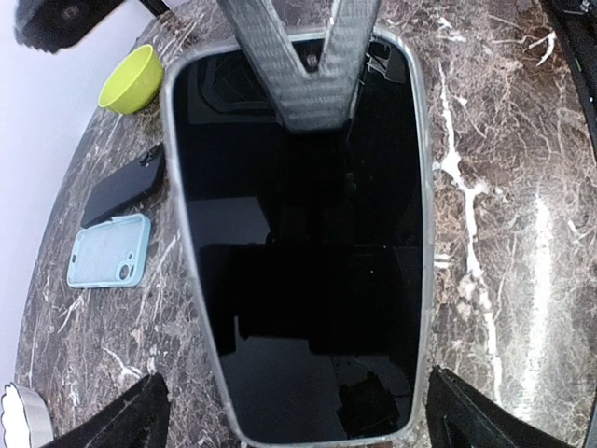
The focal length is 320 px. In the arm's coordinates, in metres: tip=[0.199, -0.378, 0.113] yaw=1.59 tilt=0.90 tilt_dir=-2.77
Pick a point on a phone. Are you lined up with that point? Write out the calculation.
Phone: pixel (298, 261)
Spot straight below the gripper: (306, 392)
Error right in the picture ~ 0.008 m, ignoring height (the point only appears left of the landing spot because of the viewpoint)
Error up in the picture ~ 0.039 m
Picture right, in the arm's axes = (cos(yaw), sin(yaw)) = (cos(1.59), sin(1.59)) = (-0.019, 1.000)
Picture up, in the arm's axes = (-sin(yaw), cos(yaw)) = (-1.000, -0.019)
Move = error right * picture right + error up * picture up = 0.008 * (-0.019, 1.000) + 0.039 * (-1.000, -0.019) = (-0.039, 0.007) m
Target = tip + move = (0.199, -0.378) + (-0.039, 0.007) = (0.160, -0.371) m
Length of the move = sqrt((-0.039)**2 + 0.007**2) = 0.040 m
Lined up (within 0.02 m)? 0.040 >= 0.02, so no
